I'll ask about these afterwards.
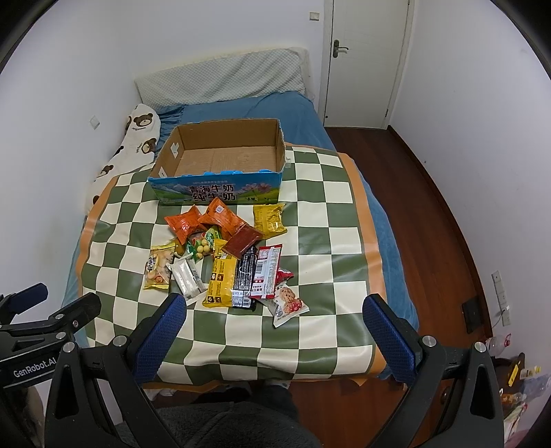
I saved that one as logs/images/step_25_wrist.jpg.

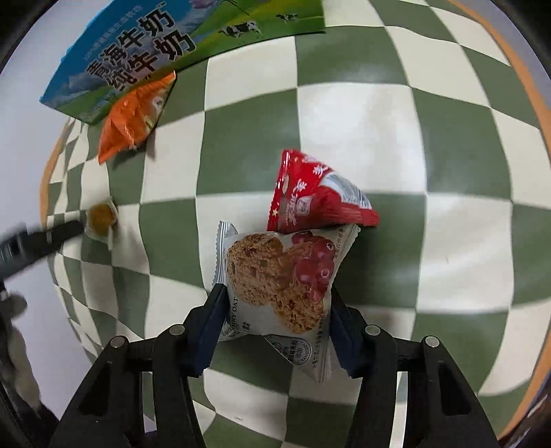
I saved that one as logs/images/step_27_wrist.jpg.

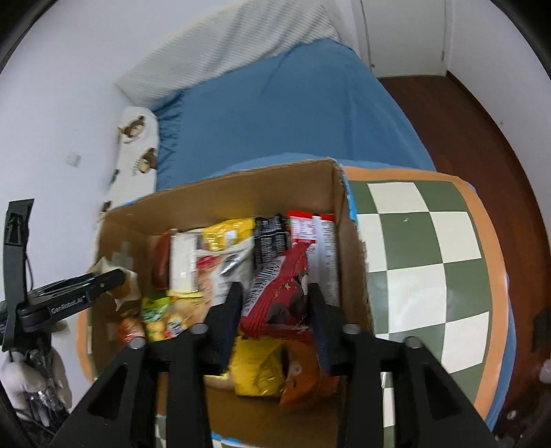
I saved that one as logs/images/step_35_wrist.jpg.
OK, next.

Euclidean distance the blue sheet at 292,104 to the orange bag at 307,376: 0.88 meters
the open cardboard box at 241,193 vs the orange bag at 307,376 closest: the orange bag
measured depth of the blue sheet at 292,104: 0.75 meters
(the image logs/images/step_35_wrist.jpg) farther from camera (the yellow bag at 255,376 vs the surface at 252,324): the yellow bag at 255,376
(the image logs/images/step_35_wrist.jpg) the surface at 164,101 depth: 1.09 meters
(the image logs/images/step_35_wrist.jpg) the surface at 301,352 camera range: 0.16 meters
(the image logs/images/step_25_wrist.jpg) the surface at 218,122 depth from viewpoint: 0.56 meters
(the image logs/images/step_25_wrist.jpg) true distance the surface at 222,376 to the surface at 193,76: 1.95 meters
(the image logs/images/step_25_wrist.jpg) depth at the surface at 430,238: 1.30 meters
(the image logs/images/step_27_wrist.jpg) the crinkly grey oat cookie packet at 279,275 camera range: 0.09 meters
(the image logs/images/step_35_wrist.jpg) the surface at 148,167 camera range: 0.91 meters
